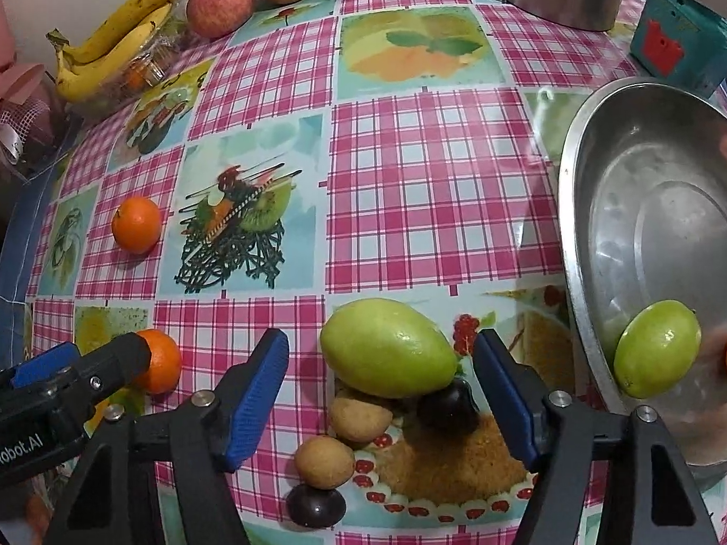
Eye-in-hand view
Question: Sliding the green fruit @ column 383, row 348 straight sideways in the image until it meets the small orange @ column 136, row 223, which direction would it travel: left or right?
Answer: Left.

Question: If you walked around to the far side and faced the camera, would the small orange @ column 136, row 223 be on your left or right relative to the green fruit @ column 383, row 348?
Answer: Right.

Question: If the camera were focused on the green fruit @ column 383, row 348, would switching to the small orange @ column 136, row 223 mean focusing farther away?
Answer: Yes.

